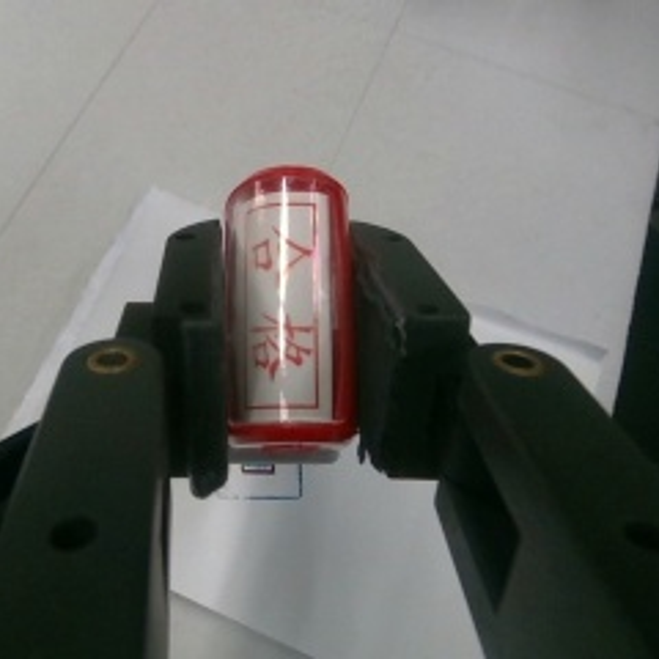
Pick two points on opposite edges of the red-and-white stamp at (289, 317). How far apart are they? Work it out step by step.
True size ≈ 4.9 cm
Opposite edges: (285, 165), (293, 443)
Size in pixels = √((293 - 285)² + (443 - 165)²) = 278 px
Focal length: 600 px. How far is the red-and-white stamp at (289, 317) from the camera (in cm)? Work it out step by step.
Depth = focal length · true size / size in pixels = 600 · 4.9 / 278 = 10.6 cm
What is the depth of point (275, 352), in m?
0.10
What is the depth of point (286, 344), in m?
0.10
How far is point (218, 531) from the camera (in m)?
0.16
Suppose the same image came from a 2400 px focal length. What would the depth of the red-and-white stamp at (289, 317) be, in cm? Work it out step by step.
Depth = focal length · true size / size in pixels = 2400 · 4.9 / 278 = 42.3 cm
